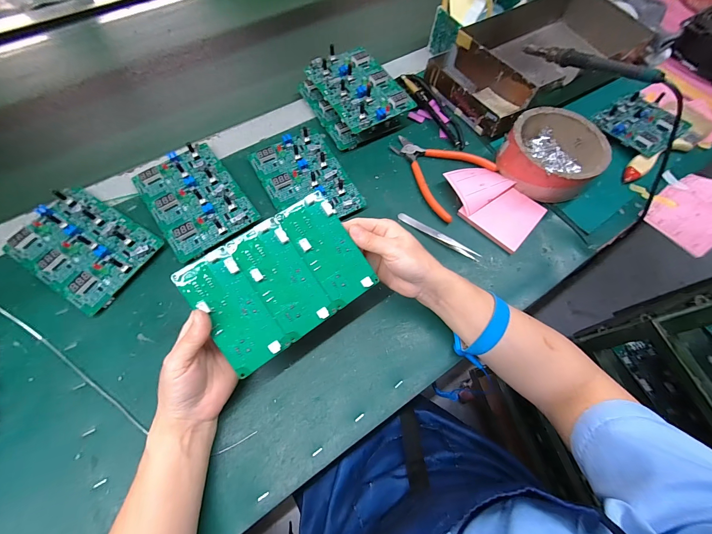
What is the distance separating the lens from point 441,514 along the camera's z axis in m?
0.219

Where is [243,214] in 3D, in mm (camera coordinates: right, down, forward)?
(-139, -65, 375)

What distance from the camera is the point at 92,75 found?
1.610 ft

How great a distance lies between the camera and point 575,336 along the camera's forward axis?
90.5 cm

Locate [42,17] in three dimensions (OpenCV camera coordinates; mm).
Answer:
(-563, -449, 544)

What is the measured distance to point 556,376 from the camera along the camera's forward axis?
28.9cm

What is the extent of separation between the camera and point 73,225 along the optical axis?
1.167ft

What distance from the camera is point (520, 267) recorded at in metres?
0.375

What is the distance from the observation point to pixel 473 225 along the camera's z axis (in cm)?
39.6

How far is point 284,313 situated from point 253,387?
0.327 feet

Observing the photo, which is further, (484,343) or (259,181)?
(259,181)

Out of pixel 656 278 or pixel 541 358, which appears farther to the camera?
pixel 656 278

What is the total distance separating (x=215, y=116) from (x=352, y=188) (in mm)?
279

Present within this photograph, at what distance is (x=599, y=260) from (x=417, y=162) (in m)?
1.143

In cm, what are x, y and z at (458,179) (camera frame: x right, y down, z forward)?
(13.5, -11.5, 39.9)

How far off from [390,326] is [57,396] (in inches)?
13.45

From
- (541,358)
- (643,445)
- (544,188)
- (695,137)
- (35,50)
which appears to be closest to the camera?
(643,445)

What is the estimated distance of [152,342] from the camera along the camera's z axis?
0.323 metres

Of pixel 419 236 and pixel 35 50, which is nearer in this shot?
pixel 419 236

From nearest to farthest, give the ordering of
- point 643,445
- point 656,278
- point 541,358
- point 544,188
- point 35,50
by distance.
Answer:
point 643,445 → point 541,358 → point 544,188 → point 35,50 → point 656,278

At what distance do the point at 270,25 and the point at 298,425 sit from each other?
0.677 meters

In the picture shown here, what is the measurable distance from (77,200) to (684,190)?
80.4 centimetres

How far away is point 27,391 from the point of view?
0.299 m
